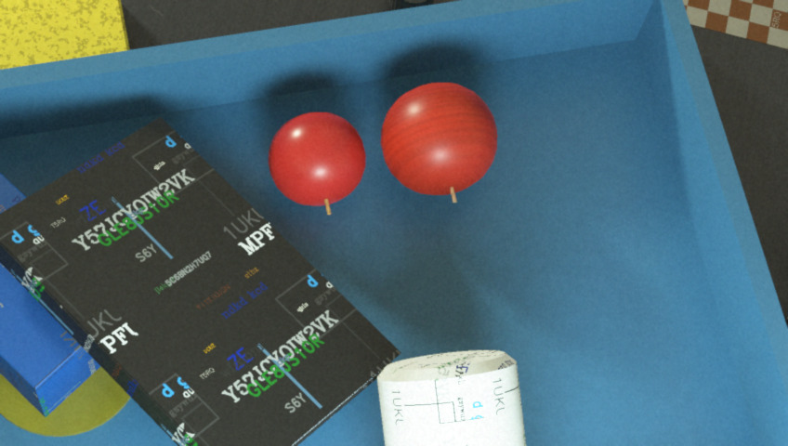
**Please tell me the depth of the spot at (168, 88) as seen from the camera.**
roughly 44.3 inches

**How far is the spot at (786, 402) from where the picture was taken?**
roughly 41.2 inches

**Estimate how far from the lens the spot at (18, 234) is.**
roughly 39.8 inches

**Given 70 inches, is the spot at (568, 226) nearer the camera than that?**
yes

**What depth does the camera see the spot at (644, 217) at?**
roughly 45.7 inches

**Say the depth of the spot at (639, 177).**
roughly 46.1 inches

